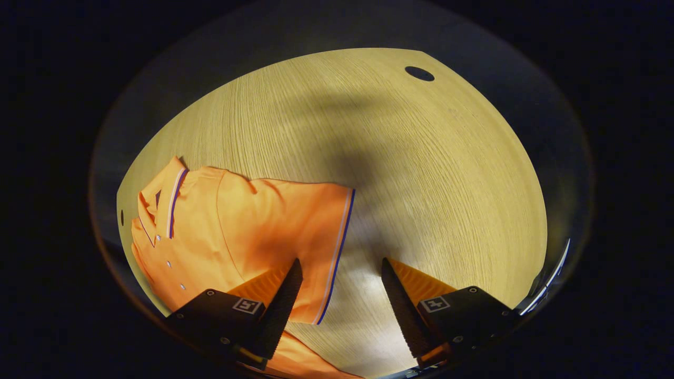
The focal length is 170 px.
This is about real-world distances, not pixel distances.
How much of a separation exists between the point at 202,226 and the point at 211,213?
23 millimetres

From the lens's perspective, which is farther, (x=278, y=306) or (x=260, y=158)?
(x=260, y=158)

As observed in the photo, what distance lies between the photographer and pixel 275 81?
7.26 inches

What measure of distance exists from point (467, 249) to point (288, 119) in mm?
252

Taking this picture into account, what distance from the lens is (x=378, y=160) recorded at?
0.498ft

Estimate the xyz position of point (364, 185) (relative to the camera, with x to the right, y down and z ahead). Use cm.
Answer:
(2.3, -0.9, 14.8)

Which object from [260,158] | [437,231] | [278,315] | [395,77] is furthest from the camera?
[395,77]

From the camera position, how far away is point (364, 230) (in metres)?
0.14

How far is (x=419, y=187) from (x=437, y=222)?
0.04 m

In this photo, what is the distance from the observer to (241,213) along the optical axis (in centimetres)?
14.3

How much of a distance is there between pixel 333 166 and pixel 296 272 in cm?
11.0

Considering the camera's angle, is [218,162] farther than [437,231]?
Yes

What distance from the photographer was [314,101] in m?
0.17

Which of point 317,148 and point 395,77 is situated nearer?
point 317,148

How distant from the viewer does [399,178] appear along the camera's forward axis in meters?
0.15

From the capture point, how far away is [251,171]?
0.505 ft

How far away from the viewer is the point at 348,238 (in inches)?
5.49

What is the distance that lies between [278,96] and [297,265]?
22.2 centimetres

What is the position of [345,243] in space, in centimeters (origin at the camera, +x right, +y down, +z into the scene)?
(0.6, 4.8, 13.8)

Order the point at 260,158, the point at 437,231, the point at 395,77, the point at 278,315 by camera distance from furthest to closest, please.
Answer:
the point at 395,77, the point at 260,158, the point at 437,231, the point at 278,315

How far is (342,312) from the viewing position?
12.3 centimetres

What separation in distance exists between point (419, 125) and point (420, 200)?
9.7 centimetres

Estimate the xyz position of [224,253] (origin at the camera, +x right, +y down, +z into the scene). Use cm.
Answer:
(-11.5, 6.8, 13.3)
